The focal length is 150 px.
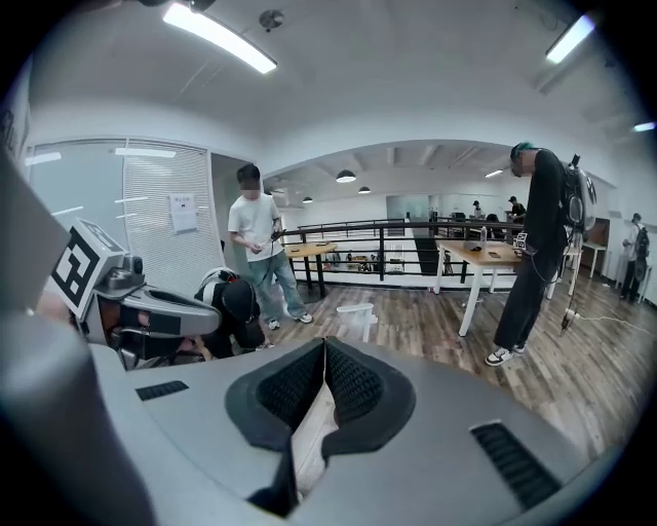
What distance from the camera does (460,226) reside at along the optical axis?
6.035 feet

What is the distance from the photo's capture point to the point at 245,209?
139.6 centimetres

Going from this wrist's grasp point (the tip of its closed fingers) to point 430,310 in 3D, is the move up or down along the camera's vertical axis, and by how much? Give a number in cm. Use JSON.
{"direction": "down", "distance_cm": 56.5}

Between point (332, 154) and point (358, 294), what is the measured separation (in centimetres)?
224.7

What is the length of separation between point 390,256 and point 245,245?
2.56m

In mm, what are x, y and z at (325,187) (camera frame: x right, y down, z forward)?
(-68, -3654, 7403)

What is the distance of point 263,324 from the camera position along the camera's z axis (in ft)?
5.73

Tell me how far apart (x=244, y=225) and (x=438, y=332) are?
2.23m

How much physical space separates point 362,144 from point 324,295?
2358 millimetres

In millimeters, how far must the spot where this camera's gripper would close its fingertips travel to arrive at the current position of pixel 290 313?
1842

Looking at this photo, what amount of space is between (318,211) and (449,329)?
26.209 feet

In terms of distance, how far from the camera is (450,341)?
112.2cm

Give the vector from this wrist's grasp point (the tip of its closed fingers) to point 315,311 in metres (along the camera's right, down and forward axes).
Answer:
(-0.143, 0.619, 1.833)

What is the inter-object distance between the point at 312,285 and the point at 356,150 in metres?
2.37

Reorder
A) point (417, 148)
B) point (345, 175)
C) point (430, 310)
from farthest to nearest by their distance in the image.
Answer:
1. point (417, 148)
2. point (345, 175)
3. point (430, 310)

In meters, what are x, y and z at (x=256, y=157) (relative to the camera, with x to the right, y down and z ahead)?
(-1.372, -1.971, 2.522)

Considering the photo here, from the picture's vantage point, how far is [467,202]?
6.04 meters

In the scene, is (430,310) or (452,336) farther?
(430,310)

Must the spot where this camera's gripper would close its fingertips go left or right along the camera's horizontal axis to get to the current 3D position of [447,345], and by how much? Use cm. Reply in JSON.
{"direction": "right", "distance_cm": 108.9}

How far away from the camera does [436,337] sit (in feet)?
3.98

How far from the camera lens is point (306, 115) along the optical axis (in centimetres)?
213.6

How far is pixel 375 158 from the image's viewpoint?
5490 mm

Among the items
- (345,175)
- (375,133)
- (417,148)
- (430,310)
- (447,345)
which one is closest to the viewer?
(447,345)

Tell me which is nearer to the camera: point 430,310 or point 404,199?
point 430,310

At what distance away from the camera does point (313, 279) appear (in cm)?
288.4

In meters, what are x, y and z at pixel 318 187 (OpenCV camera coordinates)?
(-0.431, -3.660, 7.410)

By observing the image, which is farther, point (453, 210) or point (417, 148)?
point (453, 210)
